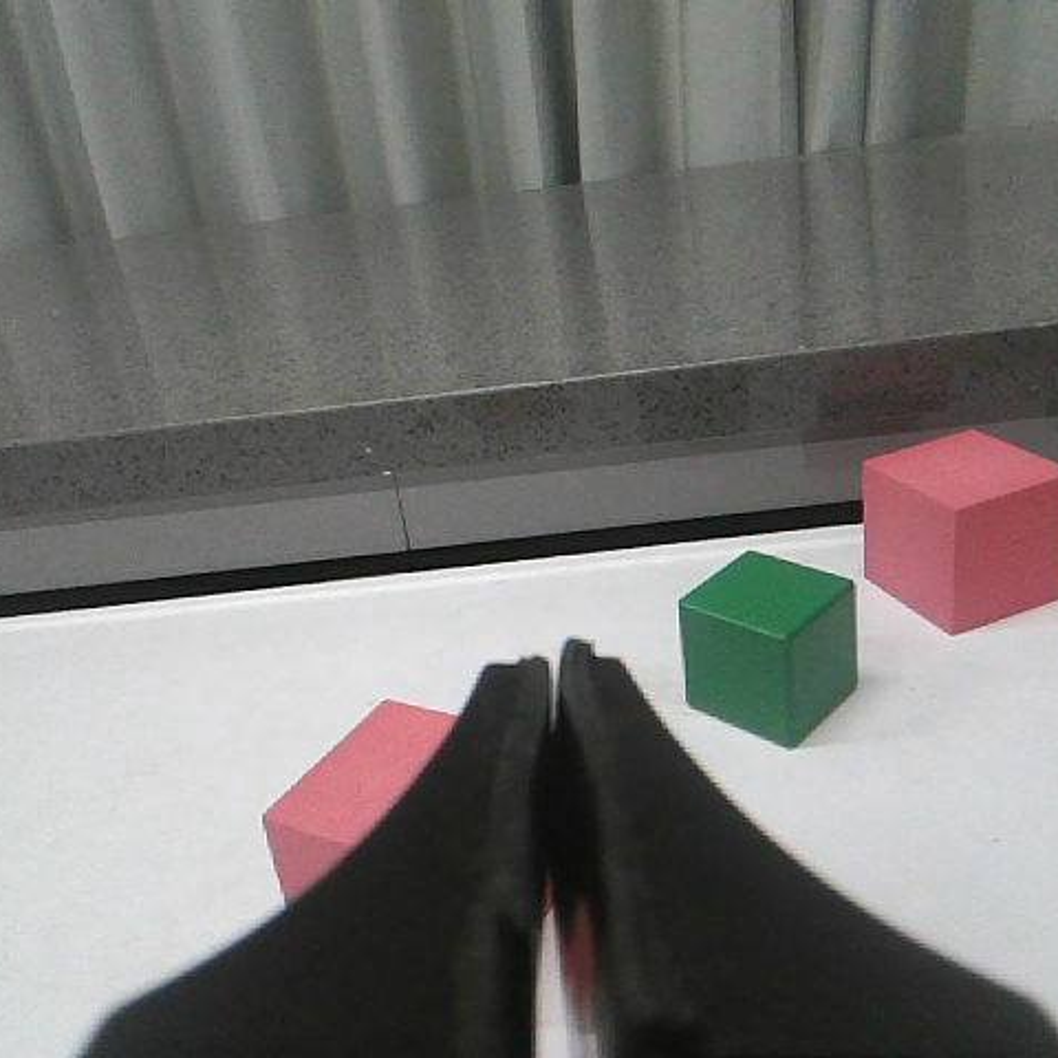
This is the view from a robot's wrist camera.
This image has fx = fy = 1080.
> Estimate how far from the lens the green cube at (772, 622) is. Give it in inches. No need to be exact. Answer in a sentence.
Along the camera's viewing axis, the green cube at (772, 622) is 15 in out.
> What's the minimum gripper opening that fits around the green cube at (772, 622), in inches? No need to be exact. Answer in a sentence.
The estimated width of the green cube at (772, 622) is 3 in.
